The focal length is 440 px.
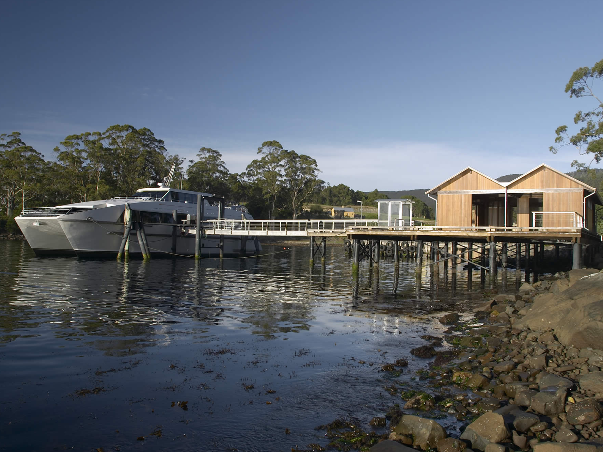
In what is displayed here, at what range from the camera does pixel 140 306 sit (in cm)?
1747

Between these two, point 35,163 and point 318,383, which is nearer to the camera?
point 318,383

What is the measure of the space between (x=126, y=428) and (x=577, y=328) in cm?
969

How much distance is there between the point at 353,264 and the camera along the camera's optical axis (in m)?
28.5

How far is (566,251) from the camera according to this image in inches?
1515

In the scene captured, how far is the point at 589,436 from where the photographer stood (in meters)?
6.09

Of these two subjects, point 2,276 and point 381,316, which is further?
point 2,276

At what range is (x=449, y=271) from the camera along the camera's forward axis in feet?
121

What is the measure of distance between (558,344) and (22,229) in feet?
126

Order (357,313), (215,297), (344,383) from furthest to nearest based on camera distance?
(215,297)
(357,313)
(344,383)

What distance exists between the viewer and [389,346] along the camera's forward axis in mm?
11917

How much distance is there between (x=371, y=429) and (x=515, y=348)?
17.9 ft

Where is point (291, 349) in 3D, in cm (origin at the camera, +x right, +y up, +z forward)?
(-25, -328, 1187)

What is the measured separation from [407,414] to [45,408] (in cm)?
618

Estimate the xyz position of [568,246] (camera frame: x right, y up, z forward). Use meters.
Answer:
(21.87, -1.66, 35.44)

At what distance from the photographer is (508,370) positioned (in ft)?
29.9

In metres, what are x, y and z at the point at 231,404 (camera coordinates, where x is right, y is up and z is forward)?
(-1.26, -3.23, 8.09)

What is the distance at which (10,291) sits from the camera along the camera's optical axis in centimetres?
2006

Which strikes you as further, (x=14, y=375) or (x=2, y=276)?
(x=2, y=276)

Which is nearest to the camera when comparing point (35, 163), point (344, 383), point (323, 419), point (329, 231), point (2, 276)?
point (323, 419)

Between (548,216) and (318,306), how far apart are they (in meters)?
14.6

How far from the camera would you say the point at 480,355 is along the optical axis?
10.5m

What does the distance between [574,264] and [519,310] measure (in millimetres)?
8057
